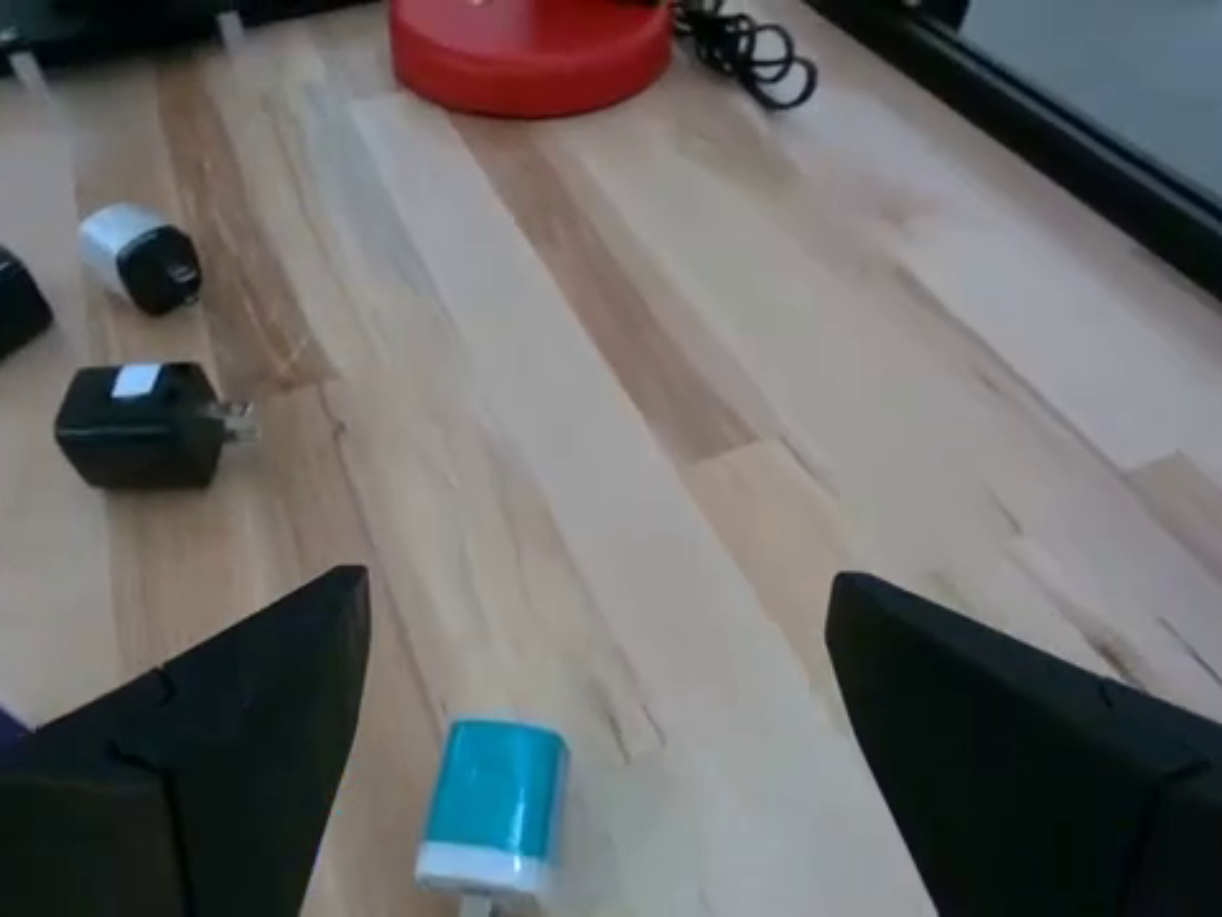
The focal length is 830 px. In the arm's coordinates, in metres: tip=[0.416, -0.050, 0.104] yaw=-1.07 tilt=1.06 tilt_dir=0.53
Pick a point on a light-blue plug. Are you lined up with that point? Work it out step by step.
Light-blue plug: at (490, 803)
Where the gripper would land if lowered straight down: (588, 851)
Error right in the picture ≈ -0.021 m
Error up in the picture ≈ 0.003 m
Picture right, in the arm's axes = (cos(yaw), sin(yaw)) = (cos(-1.07), sin(-1.07)) = (0.480, -0.877)
Picture up, in the arm's axes = (-sin(yaw), cos(yaw)) = (0.877, 0.480)
Move = error right × picture right + error up × picture up = -0.021 × (0.480, -0.877) + 0.003 × (0.877, 0.480) = (-0.007, 0.020) m
Goal = tip + move = (0.416, -0.050) + (-0.007, 0.020) = (0.409, -0.030) m
Distance to move = √((-0.007)² + 0.020²) = 0.021 m
Lined up (within 0.02 m)? 0.021 ≥ 0.02, so no
